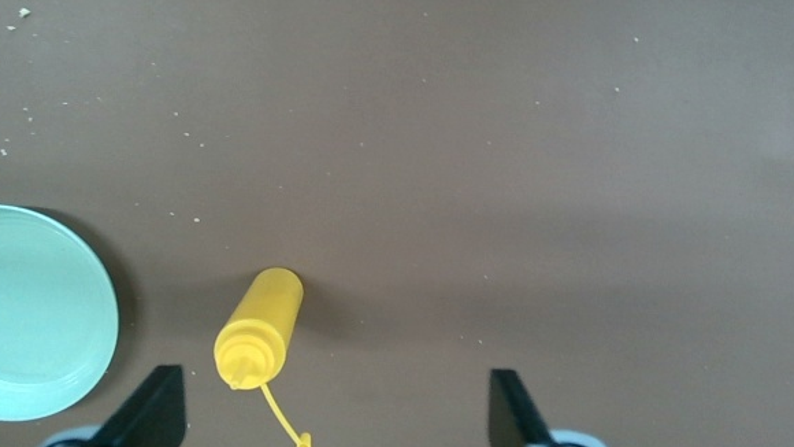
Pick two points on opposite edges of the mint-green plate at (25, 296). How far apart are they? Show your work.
Physical size ~ 19.2 cm
Edge pixels: (26, 210), (26, 418)
Size in the image = 418 - 210 = 208 px
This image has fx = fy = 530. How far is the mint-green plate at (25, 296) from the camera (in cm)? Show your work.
Depth = focal length * physical size / size in the image = 530 * 19.2 / 208 = 48.9 cm
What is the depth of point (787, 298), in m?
0.50
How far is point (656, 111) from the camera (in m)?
0.47
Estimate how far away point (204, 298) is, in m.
0.49
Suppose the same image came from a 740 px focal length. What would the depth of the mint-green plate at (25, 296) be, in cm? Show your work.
Depth = focal length * physical size / size in the image = 740 * 19.2 / 208 = 68.3 cm
